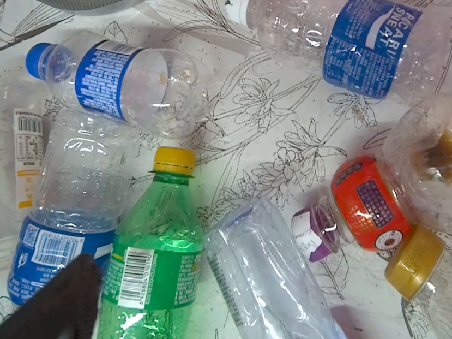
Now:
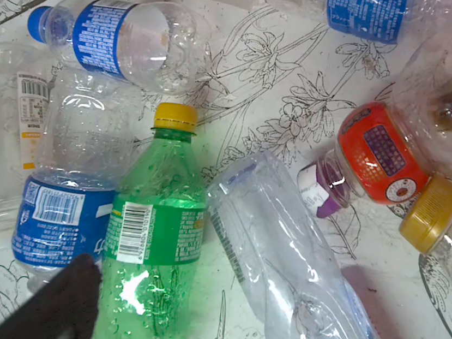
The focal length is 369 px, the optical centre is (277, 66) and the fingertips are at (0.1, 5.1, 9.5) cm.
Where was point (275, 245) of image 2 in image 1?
[267, 285]
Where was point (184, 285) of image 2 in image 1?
[179, 326]
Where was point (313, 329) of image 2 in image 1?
out of view
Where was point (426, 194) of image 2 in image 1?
[410, 243]
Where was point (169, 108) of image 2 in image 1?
[169, 153]
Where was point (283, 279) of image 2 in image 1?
[275, 319]
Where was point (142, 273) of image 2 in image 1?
[141, 315]
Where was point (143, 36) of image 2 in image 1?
[142, 78]
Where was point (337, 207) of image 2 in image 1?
[328, 252]
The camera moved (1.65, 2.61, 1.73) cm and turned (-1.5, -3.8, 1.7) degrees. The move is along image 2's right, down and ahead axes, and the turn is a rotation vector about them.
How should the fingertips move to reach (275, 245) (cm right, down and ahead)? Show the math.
Same point in image 1: (267, 285)
Lens distortion: small, but non-square pixels can throw off triangulation
Estimated depth ≈ 21.5 cm
Right of the camera ≈ -0.1 cm
Down from the camera ≈ 9.7 cm
Offset = (right, down, depth) - fingertips = (-0.1, 9.7, 21.5) - (0.1, 5.1, 9.5) = (-0.2, 4.6, 12.0) cm
Between the fingers? no
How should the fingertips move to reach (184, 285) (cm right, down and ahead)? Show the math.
Same point in image 1: (179, 326)
Lens distortion: small
With the camera's turn undone = (179, 326) rotated by (1.5, 3.8, -1.7) degrees = (214, 311)
Parallax in x = 214 - 184 = 30 px
Pixels from centre = 214 - 277 = -63 px
Depth = (focal length · move right - pixels from centre · move ahead) / parallax = (369 · 1.65 - (-63) · 1.73) / 30 = (608.85 - (-108.99)) / 30 = 717.84 / 30 = 23.9 cm
Right of the camera ≈ -6.0 cm
Down from the camera ≈ 13.3 cm
Offset = (right, down, depth) - fingertips = (-6.0, 13.3, 23.9) - (0.1, 5.1, 9.5) = (-6.1, 8.2, 14.4) cm
Between the fingers? no
